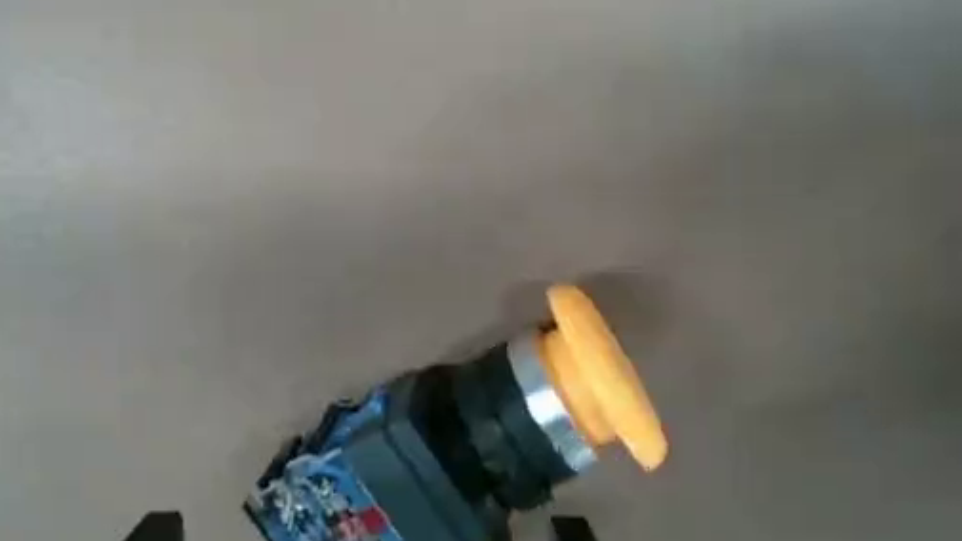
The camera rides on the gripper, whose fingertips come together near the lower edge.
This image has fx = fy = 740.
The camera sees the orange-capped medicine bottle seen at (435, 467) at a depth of 13.9 centimeters.
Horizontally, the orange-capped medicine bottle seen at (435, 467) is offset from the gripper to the right.
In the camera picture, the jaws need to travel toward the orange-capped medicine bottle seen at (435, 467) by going up.
